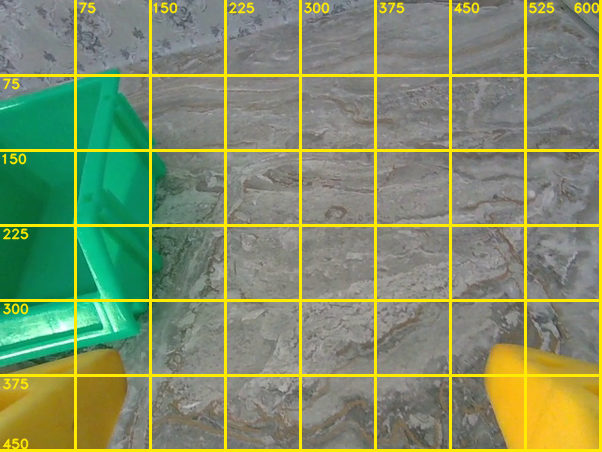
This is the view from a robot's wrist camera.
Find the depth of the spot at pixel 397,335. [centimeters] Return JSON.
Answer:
{"value_cm": 19.8}
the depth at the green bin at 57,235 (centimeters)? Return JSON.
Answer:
{"value_cm": 28.5}
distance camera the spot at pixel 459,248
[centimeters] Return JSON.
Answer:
{"value_cm": 21.9}
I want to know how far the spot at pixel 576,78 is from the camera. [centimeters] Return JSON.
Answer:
{"value_cm": 27.7}
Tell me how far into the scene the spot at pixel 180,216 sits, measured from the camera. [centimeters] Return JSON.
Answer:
{"value_cm": 27.6}
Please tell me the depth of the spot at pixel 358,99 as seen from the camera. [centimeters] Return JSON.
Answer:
{"value_cm": 31.1}
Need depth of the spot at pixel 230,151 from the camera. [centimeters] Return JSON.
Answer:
{"value_cm": 30.6}
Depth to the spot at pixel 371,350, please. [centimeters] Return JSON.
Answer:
{"value_cm": 19.6}
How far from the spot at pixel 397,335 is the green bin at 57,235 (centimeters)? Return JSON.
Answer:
{"value_cm": 26.3}
